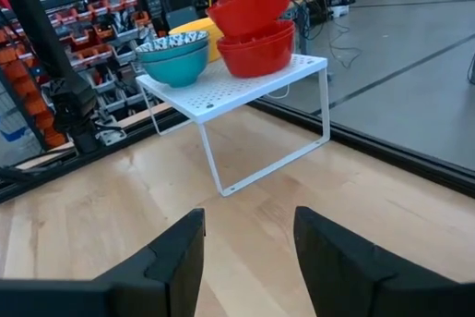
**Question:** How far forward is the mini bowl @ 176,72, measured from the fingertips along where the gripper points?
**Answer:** Measured along the approach axis, the fingertips are short of the mini bowl @ 176,72 by 37.8 centimeters.

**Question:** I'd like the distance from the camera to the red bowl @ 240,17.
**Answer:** The range from the camera to the red bowl @ 240,17 is 40.5 centimeters.

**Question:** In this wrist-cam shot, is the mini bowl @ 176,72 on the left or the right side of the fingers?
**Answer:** Relative to the end effector, the mini bowl @ 176,72 falls on the left.

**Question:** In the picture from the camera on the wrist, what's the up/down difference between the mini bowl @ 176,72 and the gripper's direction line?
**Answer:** In the gripper's own frame, the mini bowl @ 176,72's up/down displacement from the approach line is 3.3 centimeters up.

